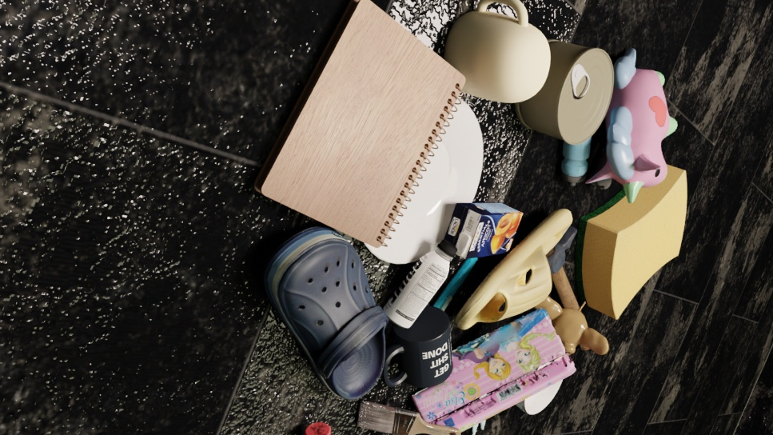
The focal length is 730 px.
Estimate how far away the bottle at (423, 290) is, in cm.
89.2
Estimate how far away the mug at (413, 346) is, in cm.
92.4
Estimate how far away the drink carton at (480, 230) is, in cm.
95.2
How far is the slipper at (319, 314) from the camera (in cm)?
79.3
